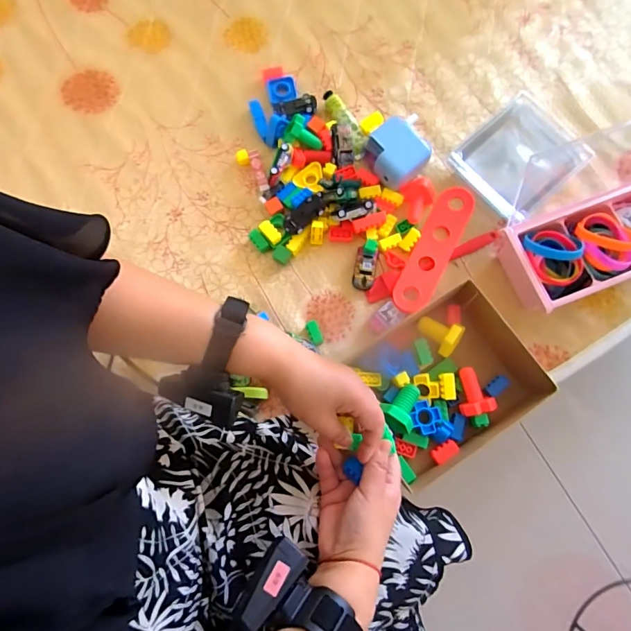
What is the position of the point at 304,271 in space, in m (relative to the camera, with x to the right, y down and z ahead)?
(-0.017, -0.064, 0.623)

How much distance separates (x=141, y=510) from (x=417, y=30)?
0.770 meters

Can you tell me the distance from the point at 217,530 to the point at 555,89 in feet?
2.525

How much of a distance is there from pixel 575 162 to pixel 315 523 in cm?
57.3

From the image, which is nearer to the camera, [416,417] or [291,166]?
[416,417]

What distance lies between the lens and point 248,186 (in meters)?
0.653

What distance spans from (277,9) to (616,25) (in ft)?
1.802

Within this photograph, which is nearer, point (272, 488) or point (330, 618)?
point (330, 618)

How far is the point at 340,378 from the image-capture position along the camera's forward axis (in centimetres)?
38.9

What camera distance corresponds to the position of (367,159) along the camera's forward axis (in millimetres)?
646

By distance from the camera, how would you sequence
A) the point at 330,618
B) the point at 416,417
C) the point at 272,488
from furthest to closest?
the point at 416,417, the point at 272,488, the point at 330,618

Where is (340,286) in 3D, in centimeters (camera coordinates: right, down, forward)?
(3.5, -4.1, 61.5)

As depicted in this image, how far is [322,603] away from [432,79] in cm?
71.4

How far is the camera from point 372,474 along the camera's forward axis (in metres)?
0.408

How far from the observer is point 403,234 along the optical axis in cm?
61.5

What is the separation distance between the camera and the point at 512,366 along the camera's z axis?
1.736 feet

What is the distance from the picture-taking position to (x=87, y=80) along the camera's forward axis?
67.9cm

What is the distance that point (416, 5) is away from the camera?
706 mm

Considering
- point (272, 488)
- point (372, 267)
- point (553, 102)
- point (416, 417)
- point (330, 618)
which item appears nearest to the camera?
point (330, 618)

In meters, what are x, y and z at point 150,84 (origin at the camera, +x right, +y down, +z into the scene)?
(-0.262, -0.367, 0.683)

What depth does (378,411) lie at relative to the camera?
401 millimetres

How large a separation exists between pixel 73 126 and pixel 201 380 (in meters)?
0.533

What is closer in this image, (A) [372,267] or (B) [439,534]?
(B) [439,534]
